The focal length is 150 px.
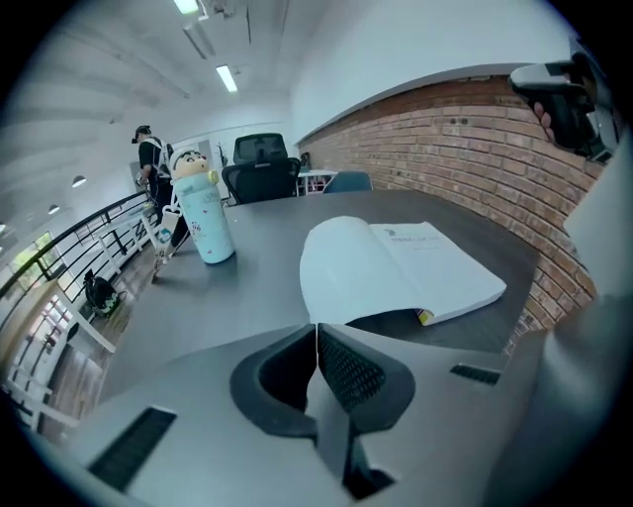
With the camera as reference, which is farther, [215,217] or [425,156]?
[425,156]

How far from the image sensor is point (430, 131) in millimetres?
651

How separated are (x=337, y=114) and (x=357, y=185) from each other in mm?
1059

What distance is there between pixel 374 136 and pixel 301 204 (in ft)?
3.974

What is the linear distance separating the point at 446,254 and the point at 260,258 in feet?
1.268

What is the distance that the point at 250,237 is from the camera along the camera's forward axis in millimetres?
379

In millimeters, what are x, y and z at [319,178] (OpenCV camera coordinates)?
(53, -1067, 2067)

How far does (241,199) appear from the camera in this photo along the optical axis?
102.4cm

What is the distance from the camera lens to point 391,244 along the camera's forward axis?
299mm

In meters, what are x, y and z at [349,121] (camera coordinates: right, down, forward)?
(0.399, -1.561, 1.439)

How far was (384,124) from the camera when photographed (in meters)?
0.992

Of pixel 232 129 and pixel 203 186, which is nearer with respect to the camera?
pixel 203 186

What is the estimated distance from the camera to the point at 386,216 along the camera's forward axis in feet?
1.540

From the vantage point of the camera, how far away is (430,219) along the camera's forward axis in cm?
45.5

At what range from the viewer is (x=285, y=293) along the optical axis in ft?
0.711

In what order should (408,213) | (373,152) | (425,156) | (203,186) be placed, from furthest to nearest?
(373,152) > (425,156) > (408,213) > (203,186)

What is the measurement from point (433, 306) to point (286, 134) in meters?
5.592

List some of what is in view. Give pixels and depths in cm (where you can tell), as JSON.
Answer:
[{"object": "brick wall", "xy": [446, 149]}, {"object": "grey table", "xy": [247, 296], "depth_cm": 21.1}, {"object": "light blue bottle", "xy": [203, 220], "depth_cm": 23.6}, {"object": "book", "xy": [396, 266]}]
